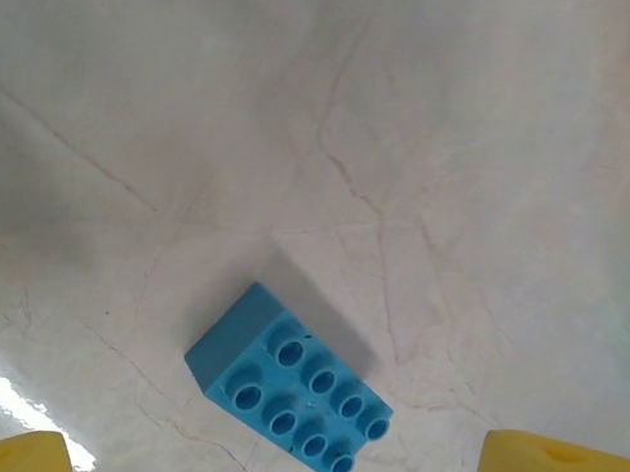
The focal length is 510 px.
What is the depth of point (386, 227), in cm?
16.2
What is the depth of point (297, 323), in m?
0.137
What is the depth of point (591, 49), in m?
0.171
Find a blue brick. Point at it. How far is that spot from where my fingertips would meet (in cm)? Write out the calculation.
Where the fingertips would meet: at (274, 457), depth ≈ 9.3 cm
Blue brick: at (292, 399), depth ≈ 14.5 cm
Ahead = object depth − fingertip depth = 14.5 − 9.3 = 5.2 cm
Right of the fingertips ≈ 0.6 cm
Down from the fingertips ≈ 0.3 cm
Straight-line distance = √(ahead² + right² + down²) = √(5.2² + 0.6² + 0.3²) = 5.2 cm
